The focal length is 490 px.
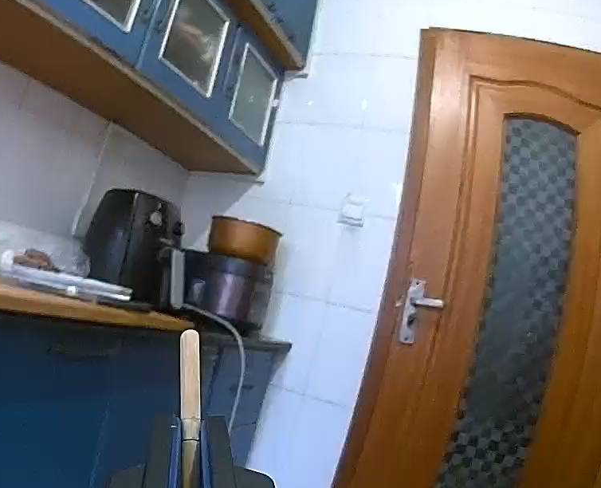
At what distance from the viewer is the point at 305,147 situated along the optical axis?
167.9 centimetres

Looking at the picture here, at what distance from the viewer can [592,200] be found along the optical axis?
1315 millimetres

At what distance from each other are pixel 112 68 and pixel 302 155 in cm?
79.7

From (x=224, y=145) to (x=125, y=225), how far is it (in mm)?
449

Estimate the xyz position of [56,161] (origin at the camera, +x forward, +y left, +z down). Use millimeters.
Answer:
(1201, 646, -238)

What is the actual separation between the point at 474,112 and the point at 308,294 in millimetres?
790

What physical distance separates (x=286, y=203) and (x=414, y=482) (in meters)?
0.971

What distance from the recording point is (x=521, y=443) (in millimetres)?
1230

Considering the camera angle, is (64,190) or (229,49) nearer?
(64,190)

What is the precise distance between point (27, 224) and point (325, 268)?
90.2 cm

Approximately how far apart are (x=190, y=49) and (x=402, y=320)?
92.7 cm

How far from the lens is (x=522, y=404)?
4.117 ft

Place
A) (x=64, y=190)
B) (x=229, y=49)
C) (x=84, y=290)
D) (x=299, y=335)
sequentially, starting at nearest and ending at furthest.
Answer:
(x=84, y=290) < (x=64, y=190) < (x=229, y=49) < (x=299, y=335)

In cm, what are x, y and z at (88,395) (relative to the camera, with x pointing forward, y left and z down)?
(75.7, 35.8, 25.9)

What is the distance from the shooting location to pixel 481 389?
1.287 metres

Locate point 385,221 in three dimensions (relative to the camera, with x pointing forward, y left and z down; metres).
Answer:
(1.537, -0.268, -0.074)

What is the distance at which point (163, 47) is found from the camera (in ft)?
3.625

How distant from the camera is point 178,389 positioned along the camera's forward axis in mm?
1021

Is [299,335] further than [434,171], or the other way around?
[299,335]

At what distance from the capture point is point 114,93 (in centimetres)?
115.7

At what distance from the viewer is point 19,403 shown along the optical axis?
61.5cm

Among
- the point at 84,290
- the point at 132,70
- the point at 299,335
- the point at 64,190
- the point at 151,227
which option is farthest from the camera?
the point at 299,335

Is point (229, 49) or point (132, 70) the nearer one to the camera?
point (132, 70)
